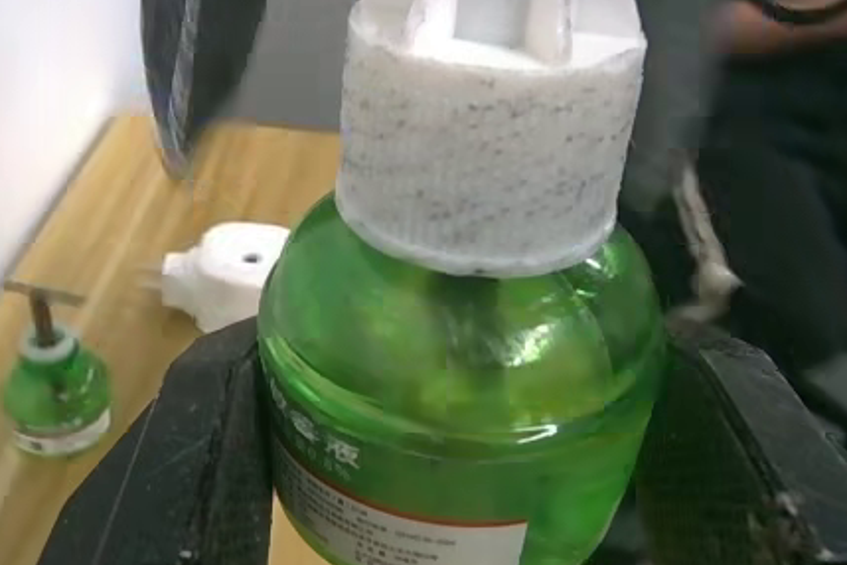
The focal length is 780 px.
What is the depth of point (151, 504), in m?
0.062
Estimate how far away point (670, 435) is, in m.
0.079
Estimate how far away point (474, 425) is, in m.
0.068
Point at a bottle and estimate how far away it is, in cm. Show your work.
Pixel: (56, 394)
Opposite edges: (12, 372), (107, 372)
Span in pixels = 107 - 12 = 95 px
Physical span ~ 3.6 cm
Distance = focal length * physical span / span in pixels = 780 * 3.6 / 95 = 29.6 cm
